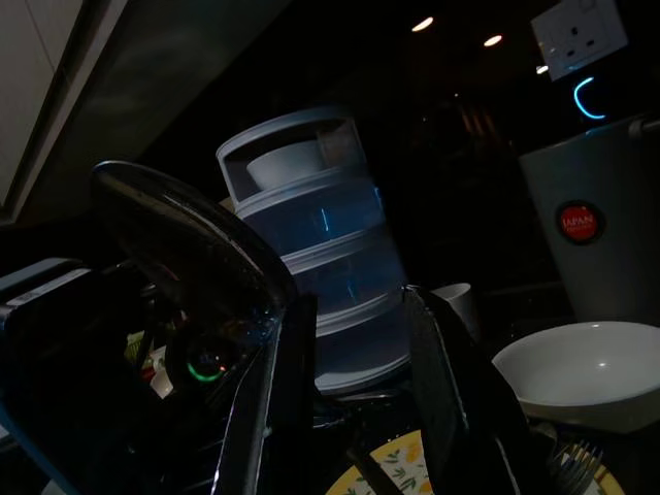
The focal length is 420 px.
Prompt: I'd like to know which is nearer the camera: pixel <611, 426> or pixel <531, 394>.
A) pixel <611, 426>
B) pixel <531, 394>
Response: A)

Prompt: Range to pixel <273, 420>?
A) 4 centimeters
B) 7 centimeters
C) 3 centimeters
Response: B)

Prompt: Depth of pixel <598, 35> from the viewer?
A) 49 centimeters
B) 24 centimeters
Response: A)

Prompt: Camera distance of pixel <284, 165>?
A) 58 centimeters
B) 125 centimeters
Response: A)

